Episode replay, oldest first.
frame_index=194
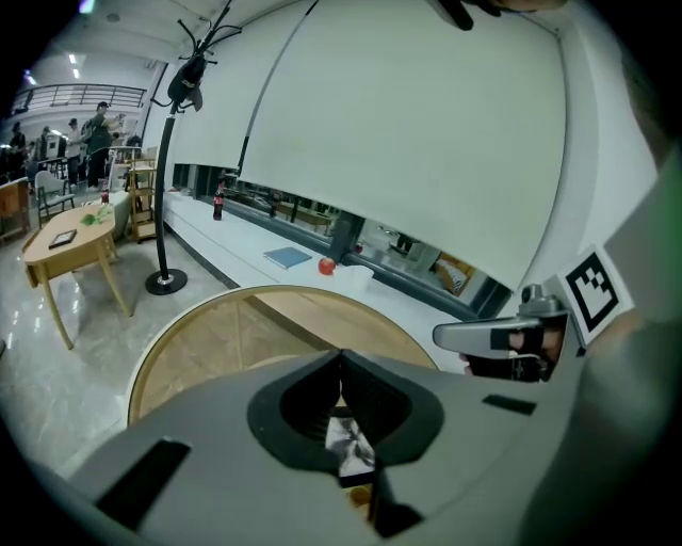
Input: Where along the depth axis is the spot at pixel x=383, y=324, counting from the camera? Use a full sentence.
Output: As far as I can tell, the spot at pixel x=383, y=324 is 18.5 in from the camera.
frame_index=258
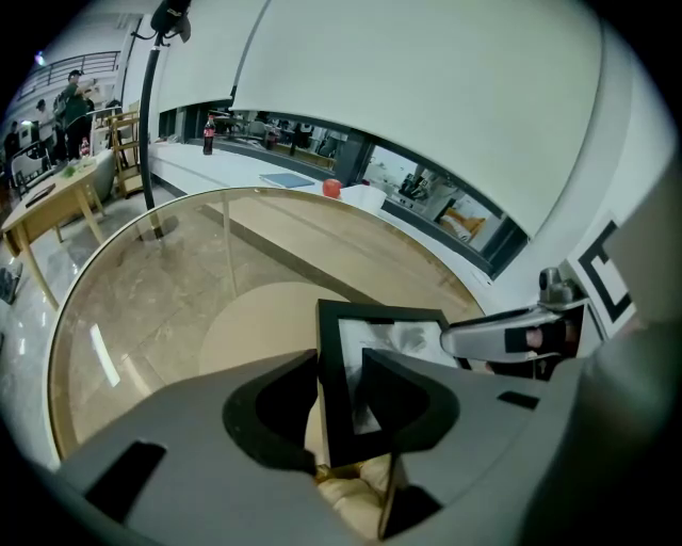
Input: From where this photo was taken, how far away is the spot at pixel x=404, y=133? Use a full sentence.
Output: The spot at pixel x=404, y=133 has a depth from the camera of 18.5 in.
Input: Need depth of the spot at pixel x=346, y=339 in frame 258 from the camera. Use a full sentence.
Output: The spot at pixel x=346, y=339 in frame 258 is at a depth of 4.6 in.
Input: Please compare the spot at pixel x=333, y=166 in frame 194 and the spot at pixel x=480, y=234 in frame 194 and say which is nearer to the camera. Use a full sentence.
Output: Measured from the camera, the closer of the spot at pixel x=333, y=166 in frame 194 and the spot at pixel x=480, y=234 in frame 194 is the spot at pixel x=480, y=234 in frame 194.
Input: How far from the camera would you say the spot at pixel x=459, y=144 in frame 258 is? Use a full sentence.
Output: Seen from the camera, the spot at pixel x=459, y=144 in frame 258 lies at a depth of 16.4 in.
